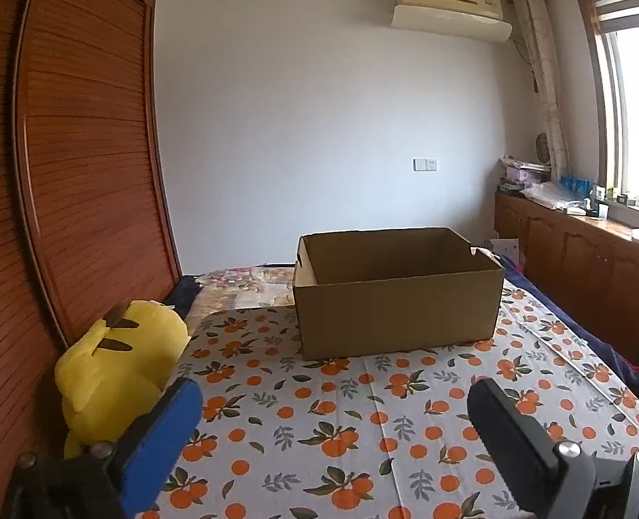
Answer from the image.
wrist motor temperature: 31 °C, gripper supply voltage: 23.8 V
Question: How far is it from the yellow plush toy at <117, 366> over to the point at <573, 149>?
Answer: 254.9 cm

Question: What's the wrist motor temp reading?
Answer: 31 °C

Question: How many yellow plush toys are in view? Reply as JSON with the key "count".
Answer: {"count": 1}

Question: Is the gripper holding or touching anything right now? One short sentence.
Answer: The gripper isn't holding anything.

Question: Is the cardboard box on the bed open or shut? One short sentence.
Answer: The cardboard box is open at the top.

